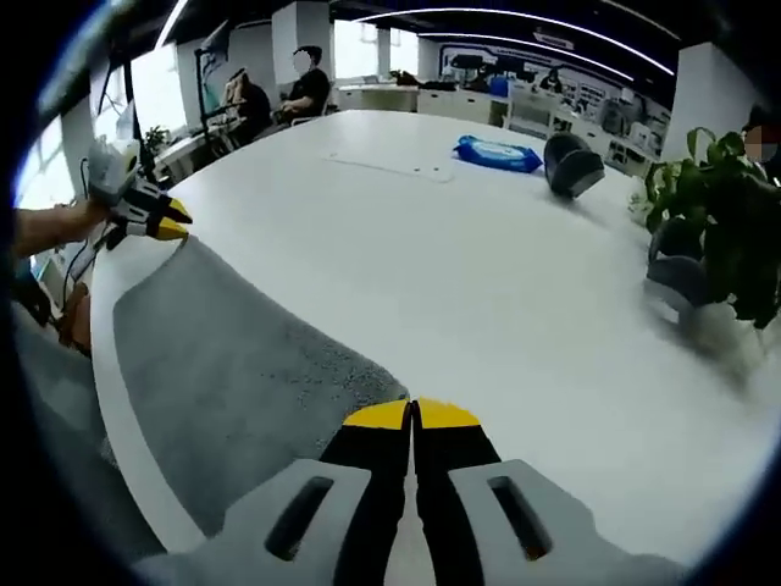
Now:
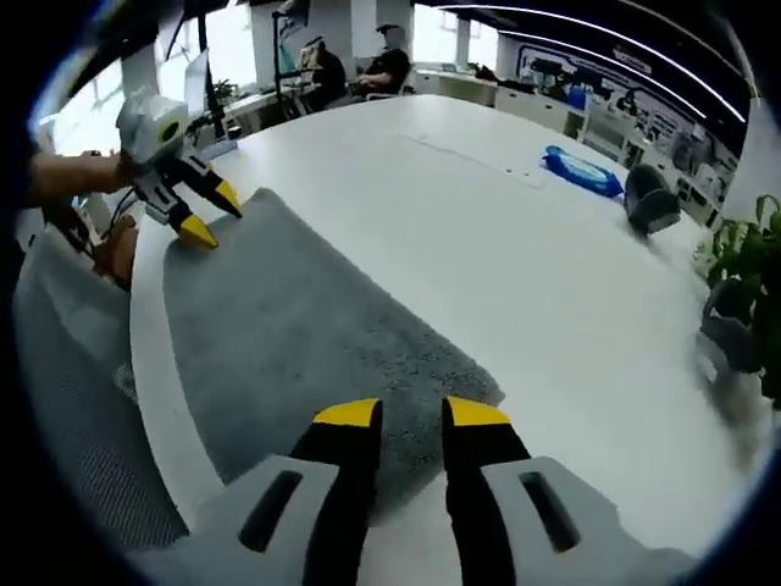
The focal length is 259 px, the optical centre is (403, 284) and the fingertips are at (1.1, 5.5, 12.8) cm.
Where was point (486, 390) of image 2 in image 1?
[383, 387]
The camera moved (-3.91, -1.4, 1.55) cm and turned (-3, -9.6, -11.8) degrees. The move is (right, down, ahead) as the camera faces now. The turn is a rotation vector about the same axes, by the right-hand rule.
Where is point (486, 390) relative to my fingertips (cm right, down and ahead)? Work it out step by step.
Match in image 1: (383, 387)
Lens distortion: too large to triangulate
Depth by eye ~ 15.6 cm
Right of the camera ~ 5.5 cm
Down from the camera ~ 7.0 cm
From the fingertips = (right, down, depth) - fingertips = (5.5, 7.0, 15.6) - (1.1, 5.5, 12.8) = (4.4, 1.5, 2.8) cm
Between the fingers? no
